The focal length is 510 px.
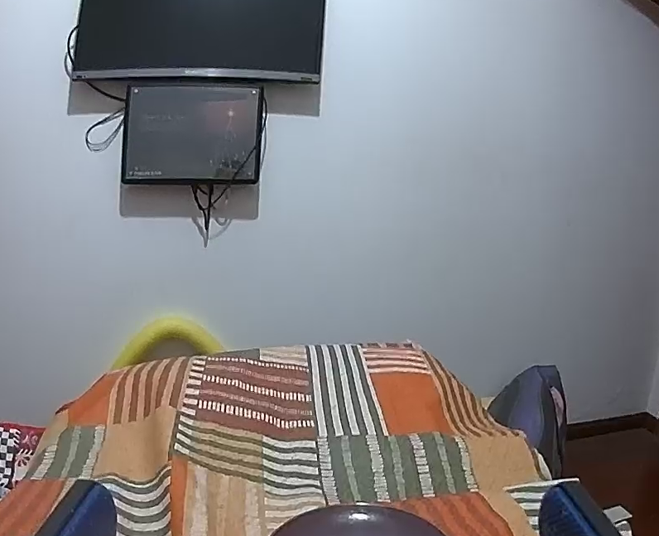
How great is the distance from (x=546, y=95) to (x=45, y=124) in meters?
1.69

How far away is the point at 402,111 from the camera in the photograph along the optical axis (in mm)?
1579

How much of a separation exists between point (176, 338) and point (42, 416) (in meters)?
0.55

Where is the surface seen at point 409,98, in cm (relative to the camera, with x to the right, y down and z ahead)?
(25.5, -55.5, 157.8)

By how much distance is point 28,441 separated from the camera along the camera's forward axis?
2.659 ft

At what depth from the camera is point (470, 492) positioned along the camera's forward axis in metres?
0.57

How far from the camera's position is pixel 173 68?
1329 mm

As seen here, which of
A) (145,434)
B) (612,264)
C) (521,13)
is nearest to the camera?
(145,434)

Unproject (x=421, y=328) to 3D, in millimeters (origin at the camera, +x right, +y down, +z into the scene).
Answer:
(314, 202, 1705)

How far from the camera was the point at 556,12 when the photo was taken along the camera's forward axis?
1661 mm

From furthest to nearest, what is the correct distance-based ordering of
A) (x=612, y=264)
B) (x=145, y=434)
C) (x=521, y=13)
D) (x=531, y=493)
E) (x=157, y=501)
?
(x=612, y=264) → (x=521, y=13) → (x=145, y=434) → (x=531, y=493) → (x=157, y=501)

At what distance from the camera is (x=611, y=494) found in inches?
59.16

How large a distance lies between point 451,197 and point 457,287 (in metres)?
0.31

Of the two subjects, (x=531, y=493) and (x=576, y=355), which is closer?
(x=531, y=493)

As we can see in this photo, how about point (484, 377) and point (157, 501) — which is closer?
point (157, 501)

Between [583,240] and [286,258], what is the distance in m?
1.16

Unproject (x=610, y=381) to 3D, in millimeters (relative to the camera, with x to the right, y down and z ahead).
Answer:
(1253, 467, 1977)

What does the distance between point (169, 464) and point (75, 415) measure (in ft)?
0.77

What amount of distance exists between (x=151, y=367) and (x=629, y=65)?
2.12m

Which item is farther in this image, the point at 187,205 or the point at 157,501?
the point at 187,205

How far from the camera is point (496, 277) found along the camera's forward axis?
5.728ft

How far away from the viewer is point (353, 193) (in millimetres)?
1579

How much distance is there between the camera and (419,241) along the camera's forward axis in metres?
1.66
